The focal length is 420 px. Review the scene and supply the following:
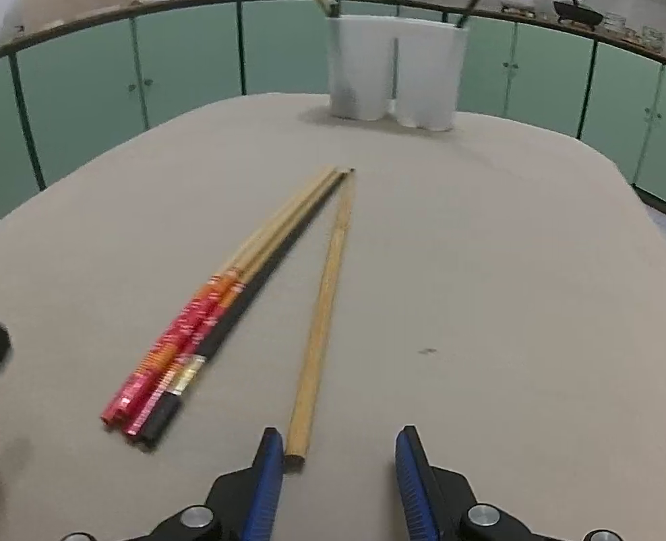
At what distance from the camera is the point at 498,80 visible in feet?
6.887

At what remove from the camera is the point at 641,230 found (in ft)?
0.895

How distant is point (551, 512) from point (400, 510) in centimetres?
5.1

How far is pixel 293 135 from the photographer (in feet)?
1.353

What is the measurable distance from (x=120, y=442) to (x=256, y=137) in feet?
1.141

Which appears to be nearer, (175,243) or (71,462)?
(71,462)

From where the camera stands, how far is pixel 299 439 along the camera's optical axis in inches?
5.03

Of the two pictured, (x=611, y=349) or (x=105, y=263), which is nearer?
(x=611, y=349)

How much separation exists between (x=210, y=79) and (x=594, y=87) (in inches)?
71.64

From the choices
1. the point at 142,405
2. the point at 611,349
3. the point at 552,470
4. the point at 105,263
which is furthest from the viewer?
the point at 105,263

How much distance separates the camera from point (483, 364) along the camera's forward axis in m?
0.158

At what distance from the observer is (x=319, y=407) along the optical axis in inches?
5.61

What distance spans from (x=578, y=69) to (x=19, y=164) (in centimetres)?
248.6

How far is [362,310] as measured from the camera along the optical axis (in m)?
0.186

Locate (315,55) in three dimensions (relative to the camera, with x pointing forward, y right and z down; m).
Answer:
(1.732, -0.082, -1.000)

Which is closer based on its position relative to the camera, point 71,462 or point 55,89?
point 71,462

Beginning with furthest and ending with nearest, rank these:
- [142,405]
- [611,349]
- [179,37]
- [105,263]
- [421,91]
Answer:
[179,37] > [421,91] > [105,263] > [611,349] > [142,405]

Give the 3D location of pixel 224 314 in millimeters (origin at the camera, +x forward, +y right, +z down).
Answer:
(180, -49, 19)

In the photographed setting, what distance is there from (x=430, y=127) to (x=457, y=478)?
1.364 feet

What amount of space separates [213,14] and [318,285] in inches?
63.07

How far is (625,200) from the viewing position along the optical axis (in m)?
0.325

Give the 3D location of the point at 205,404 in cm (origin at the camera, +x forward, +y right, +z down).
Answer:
(14.3, -4.8, 4.9)

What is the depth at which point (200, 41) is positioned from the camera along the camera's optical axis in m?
1.374
